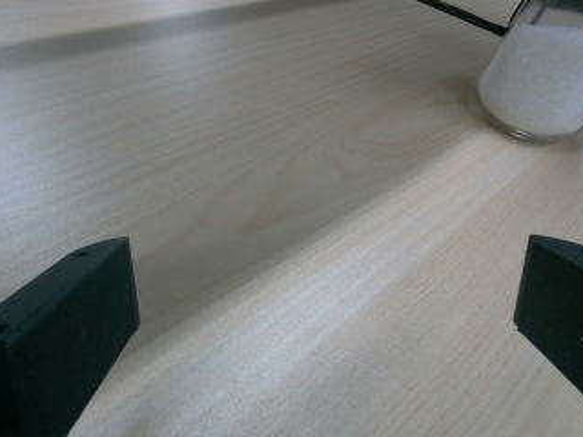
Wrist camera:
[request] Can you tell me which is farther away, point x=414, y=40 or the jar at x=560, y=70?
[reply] point x=414, y=40
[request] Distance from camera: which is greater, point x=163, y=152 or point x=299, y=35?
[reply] point x=299, y=35
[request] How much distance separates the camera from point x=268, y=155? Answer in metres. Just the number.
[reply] 0.214
